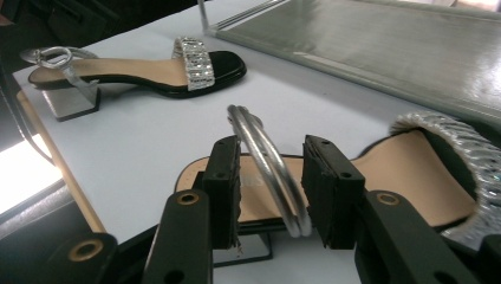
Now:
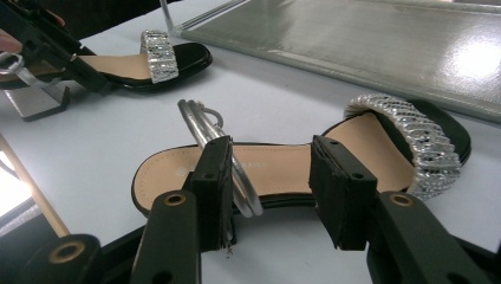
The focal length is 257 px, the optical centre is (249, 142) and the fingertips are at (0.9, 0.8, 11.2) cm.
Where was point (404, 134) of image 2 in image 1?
[466, 160]
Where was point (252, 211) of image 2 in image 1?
[300, 230]
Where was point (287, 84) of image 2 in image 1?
[325, 93]
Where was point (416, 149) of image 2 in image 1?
[481, 179]
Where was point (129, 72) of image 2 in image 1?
[164, 78]
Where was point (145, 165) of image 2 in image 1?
[187, 171]
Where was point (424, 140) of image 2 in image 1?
[491, 169]
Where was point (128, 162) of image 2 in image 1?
[163, 162]
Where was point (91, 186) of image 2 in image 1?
[126, 184]
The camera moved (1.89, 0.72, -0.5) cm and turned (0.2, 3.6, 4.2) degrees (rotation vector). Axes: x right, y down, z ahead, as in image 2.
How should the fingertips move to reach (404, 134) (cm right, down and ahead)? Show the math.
Same point in image 1: (466, 160)
Lens distortion: small
Corrected for the turn = (466, 160) rotated by (-0.2, -3.6, -4.2) degrees = (440, 145)
Shift in x = 440 - 404 = 36 px
Pixels from centre = 440 - 249 = 191 px
Depth = (focal length · move right - pixels from centre · move ahead) / shift = (257 · 1.89 - 191 · (-0.5)) / 36 = (485.73 - (-95.5)) / 36 = 581.23 / 36 = 16.1 cm
Right of the camera = (x - centre x) · depth / focal length = (404 - 249) · 16.1 / 257 = 9.7 cm
Down from the camera = (y - centre y) · depth / focal length = (134 - 142) · 16.1 / 257 = -0.5 cm
Offset = (right, down, depth) - fingertips = (9.7, -0.5, 16.1) - (0.9, 0.8, 11.2) = (8.8, -1.3, 4.9) cm
Between the fingers? no
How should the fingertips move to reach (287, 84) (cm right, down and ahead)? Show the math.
Same point in image 1: (325, 93)
Lens distortion: small
Corrected for the turn = (325, 93) rotated by (-0.2, -3.6, -4.2) degrees = (304, 90)
Shift in x = 304 - 287 = 17 px
Pixels from centre = 304 - 249 = 55 px
Depth = (focal length · move right - pixels from centre · move ahead) / shift = (257 · 1.89 - 55 · (-0.5)) / 17 = (485.73 - (-27.5)) / 17 = 513.23 / 17 = 30.2 cm
Right of the camera = (x - centre x) · depth / focal length = (287 - 249) · 30.2 / 257 = 4.5 cm
Down from the camera = (y - centre y) · depth / focal length = (84 - 142) · 30.2 / 257 = -6.8 cm
Offset = (right, down, depth) - fingertips = (4.5, -6.8, 30.2) - (0.9, 0.8, 11.2) = (3.6, -7.6, 19.0) cm
Between the fingers? no
